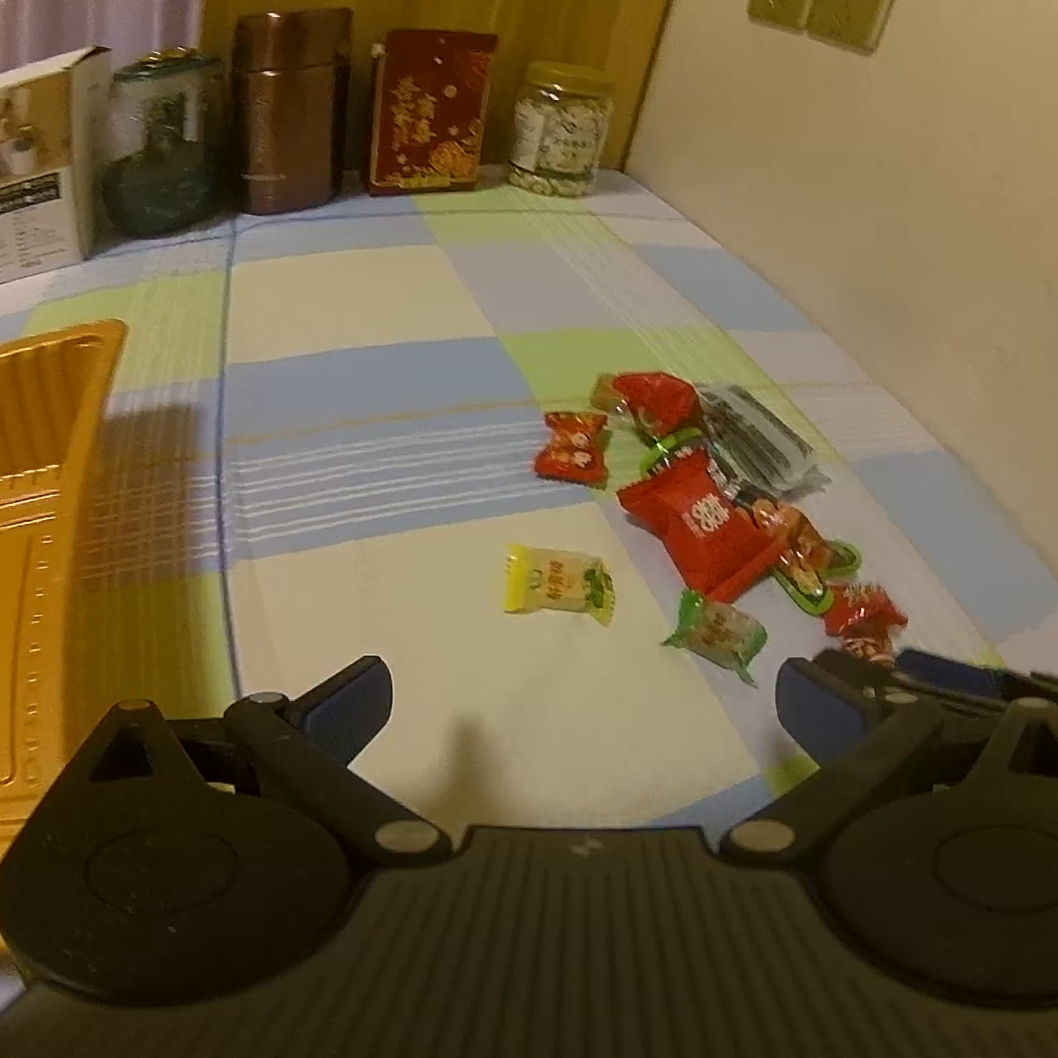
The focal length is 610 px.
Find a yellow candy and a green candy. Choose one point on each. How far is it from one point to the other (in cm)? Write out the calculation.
Yellow candy: pixel (559, 584), depth ≈ 24.1 cm
Green candy: pixel (716, 636), depth ≈ 23.4 cm
Difference across the image ≈ 6.6 cm
Depth difference = 24.1 - 23.4 = 0.7 cm
Straight-line distance = √(difference across the image² + depth difference²) = √(6.6² + 0.7²) = 6.6 cm
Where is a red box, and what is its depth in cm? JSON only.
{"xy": [431, 111], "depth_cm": 45.4}
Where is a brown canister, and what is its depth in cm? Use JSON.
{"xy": [289, 115], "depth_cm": 39.1}
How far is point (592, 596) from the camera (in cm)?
24.4
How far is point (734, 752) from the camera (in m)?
0.21
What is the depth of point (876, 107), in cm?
37.1
